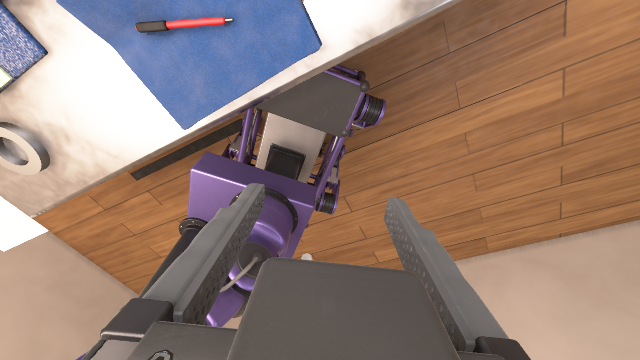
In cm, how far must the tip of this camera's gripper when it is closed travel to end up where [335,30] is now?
37.7

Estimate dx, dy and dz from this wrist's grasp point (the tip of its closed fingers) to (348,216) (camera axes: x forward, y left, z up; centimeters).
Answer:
(154.4, -19.0, -23.4)

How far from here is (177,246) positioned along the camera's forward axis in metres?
0.540

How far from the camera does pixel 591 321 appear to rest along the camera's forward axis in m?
1.305

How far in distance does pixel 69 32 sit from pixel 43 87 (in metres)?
0.152

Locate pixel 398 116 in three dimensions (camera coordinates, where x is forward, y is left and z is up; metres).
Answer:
(1.310, -0.409, 0.331)

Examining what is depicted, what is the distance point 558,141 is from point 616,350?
1029 mm

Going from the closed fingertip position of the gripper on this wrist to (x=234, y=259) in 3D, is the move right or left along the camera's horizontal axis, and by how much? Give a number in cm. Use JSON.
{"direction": "left", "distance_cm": 4.2}

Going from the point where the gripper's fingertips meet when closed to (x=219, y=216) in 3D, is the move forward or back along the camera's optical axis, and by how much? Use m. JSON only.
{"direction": "back", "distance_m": 0.047}

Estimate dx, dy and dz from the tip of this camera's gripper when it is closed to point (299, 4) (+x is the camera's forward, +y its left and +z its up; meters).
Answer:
(0.207, 0.034, 0.277)

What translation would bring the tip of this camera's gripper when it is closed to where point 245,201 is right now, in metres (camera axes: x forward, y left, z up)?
(-0.030, 0.044, 0.003)

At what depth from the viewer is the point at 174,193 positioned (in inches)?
67.15

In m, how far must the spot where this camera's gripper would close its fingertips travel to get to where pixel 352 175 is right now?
1.375

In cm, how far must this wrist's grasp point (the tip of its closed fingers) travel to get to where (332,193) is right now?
94.8

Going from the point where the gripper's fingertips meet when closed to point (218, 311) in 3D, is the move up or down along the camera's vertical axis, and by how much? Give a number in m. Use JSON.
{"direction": "down", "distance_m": 0.164}

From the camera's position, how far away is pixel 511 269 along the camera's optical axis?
1665 mm

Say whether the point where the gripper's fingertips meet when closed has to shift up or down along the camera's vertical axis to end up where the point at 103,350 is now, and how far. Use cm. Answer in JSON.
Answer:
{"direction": "down", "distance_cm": 2.5}

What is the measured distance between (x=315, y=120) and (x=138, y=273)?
7.910ft

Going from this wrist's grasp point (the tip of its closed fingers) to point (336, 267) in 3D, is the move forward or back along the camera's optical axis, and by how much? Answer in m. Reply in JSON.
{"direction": "back", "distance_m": 0.120}

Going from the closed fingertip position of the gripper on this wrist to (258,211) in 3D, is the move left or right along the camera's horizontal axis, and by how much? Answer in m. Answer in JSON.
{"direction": "left", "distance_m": 0.041}
